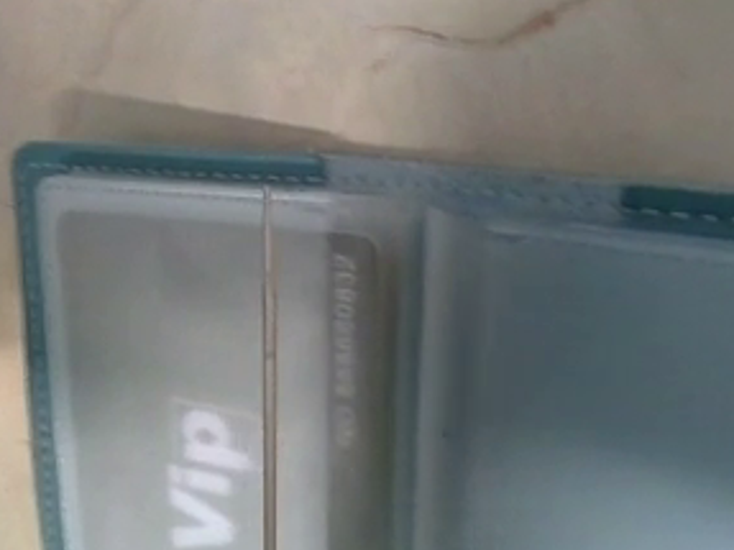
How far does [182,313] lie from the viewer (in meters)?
0.159

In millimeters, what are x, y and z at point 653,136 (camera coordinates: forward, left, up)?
(116, -31, 15)

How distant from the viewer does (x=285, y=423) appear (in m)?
0.151

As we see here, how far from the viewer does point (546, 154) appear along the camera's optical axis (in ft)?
0.407

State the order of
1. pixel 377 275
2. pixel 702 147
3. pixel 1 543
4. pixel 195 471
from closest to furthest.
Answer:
pixel 702 147 → pixel 377 275 → pixel 195 471 → pixel 1 543

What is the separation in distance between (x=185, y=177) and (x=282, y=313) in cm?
2.9

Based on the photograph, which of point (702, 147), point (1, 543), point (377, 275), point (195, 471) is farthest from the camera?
point (1, 543)

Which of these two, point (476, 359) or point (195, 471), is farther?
point (195, 471)

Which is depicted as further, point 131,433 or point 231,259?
point 131,433

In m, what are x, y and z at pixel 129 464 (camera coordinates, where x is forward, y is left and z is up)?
(0.179, 0.043, -0.035)

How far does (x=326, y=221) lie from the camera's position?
14.1 cm

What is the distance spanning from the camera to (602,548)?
12.2 centimetres

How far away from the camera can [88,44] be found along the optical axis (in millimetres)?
167

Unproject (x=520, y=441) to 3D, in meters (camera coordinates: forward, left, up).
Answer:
(0.128, -0.019, -0.021)

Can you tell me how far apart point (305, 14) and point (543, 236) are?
0.046 meters

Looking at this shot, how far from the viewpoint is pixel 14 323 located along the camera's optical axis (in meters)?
0.196

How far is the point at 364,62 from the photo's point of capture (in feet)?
0.446

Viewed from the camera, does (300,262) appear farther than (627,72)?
Yes

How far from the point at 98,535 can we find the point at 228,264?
7.3cm

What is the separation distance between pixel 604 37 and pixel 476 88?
0.056 feet

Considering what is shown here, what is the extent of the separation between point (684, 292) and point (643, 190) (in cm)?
1.2

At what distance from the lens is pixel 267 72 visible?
0.146 meters

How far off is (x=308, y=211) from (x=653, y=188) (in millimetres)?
48
